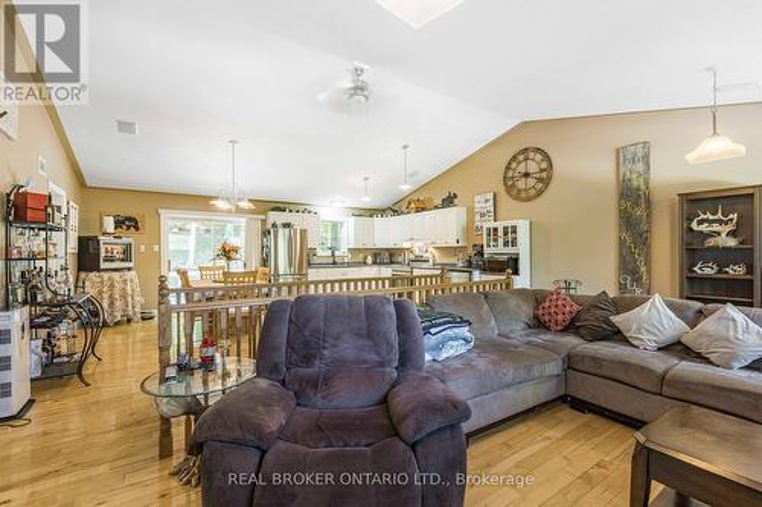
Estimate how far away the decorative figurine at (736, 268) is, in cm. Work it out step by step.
Edge pixels: (722, 270), (747, 268)
Real size: about 25.2 cm
Size in the image = sqrt((747 - 722)^2 + (270 - 268)^2) = 25 px
Focal length: about 360 px
Depth = focal length * real size / size in the image = 360 * 25.2 / 25 = 362.9 cm
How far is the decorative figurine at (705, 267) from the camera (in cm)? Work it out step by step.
Edge pixels: (692, 268), (719, 269)
Real size: about 29.5 cm
Size in the image = sqrt((719 - 692)^2 + (269 - 268)^2) = 27 px
Depth = focal length * real size / size in the image = 360 * 29.5 / 27 = 393.3 cm
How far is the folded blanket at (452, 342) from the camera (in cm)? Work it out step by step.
Edge pixels: (424, 351), (474, 335)
Real size: about 38.3 cm
Size in the image = sqrt((474 - 424)^2 + (351 - 335)^2) = 52 px
Depth = focal length * real size / size in the image = 360 * 38.3 / 52 = 265.2 cm
